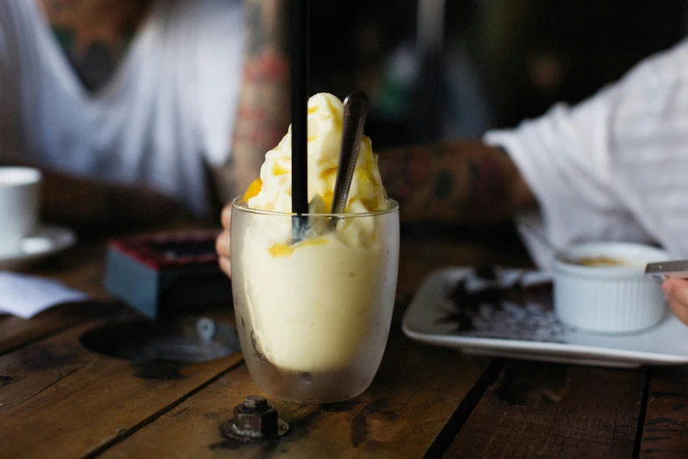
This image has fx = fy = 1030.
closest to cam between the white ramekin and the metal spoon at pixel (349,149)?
The metal spoon.
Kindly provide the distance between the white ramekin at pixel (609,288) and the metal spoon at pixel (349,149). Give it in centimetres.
25.4 cm.
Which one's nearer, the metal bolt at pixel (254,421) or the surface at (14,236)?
The metal bolt at pixel (254,421).
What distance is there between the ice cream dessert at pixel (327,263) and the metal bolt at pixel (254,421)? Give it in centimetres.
9.7 cm.
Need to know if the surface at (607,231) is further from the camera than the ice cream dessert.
Yes.
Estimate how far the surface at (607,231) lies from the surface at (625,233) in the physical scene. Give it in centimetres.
2.0 cm.
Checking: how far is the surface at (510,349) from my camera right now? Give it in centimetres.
68.6 cm.
